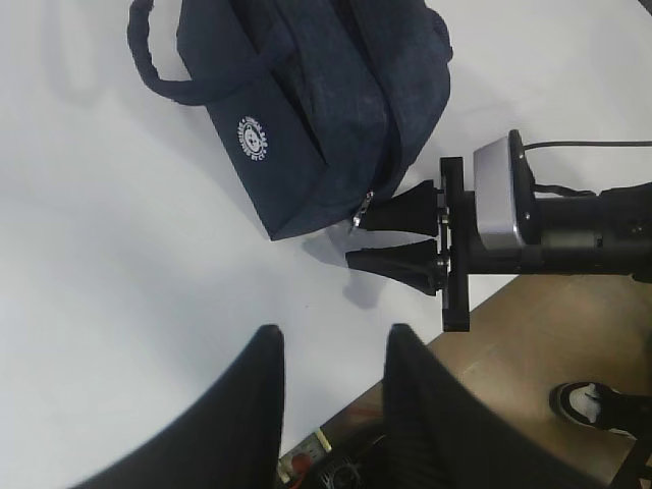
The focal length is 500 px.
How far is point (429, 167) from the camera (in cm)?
51.3
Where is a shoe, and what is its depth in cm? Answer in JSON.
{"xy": [592, 404], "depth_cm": 122.9}
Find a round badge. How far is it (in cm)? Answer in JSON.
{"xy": [252, 137], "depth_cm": 37.8}
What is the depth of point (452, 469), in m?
0.065
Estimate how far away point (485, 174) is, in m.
0.281
